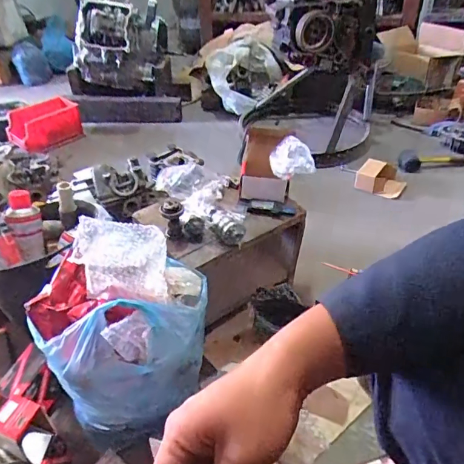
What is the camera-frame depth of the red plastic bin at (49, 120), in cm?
149.1
